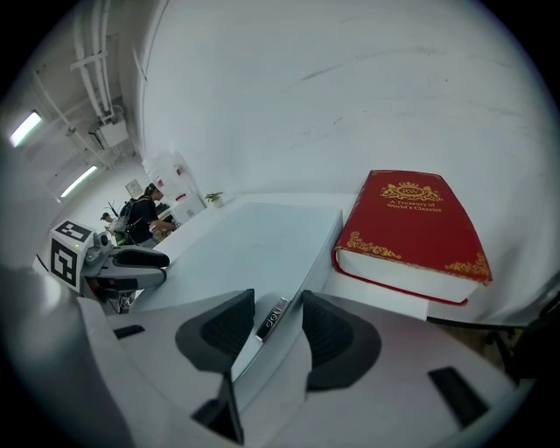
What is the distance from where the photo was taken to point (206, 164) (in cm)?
73.2

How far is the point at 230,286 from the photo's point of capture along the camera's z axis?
0.120m

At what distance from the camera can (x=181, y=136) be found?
2.283ft

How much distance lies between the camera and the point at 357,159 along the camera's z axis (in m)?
0.289

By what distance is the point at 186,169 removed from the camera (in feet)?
3.134

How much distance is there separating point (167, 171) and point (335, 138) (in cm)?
127.3

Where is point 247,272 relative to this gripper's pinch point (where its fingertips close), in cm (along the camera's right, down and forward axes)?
(-2.5, -0.6, 1.9)

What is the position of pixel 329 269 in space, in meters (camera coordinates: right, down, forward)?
(0.065, 0.056, 0.159)

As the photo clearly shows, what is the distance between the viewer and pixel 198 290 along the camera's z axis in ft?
0.412

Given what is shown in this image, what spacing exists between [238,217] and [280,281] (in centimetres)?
13.2

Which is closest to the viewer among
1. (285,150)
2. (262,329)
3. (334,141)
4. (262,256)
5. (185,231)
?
(262,329)

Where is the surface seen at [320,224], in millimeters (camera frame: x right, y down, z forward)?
(49, -2, 151)

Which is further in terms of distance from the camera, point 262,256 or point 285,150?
point 285,150

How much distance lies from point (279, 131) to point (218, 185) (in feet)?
1.916

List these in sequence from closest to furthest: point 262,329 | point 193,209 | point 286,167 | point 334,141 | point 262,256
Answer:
1. point 262,329
2. point 262,256
3. point 334,141
4. point 286,167
5. point 193,209

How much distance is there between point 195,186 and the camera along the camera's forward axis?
106.5 cm

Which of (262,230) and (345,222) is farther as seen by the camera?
(345,222)

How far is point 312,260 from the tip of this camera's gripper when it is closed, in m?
0.046

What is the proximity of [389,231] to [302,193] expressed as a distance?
0.323m

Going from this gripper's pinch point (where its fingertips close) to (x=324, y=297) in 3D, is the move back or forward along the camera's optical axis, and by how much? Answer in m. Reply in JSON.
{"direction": "back", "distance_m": 0.019}

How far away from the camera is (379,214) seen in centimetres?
15.7

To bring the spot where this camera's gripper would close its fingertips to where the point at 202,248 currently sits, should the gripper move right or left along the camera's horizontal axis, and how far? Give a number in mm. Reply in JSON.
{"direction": "left", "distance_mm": 101}

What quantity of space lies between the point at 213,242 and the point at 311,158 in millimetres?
352

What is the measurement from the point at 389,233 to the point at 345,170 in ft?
0.867

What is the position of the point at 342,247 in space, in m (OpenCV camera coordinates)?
(0.069, 0.023, 0.135)

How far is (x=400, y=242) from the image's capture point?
10.8cm
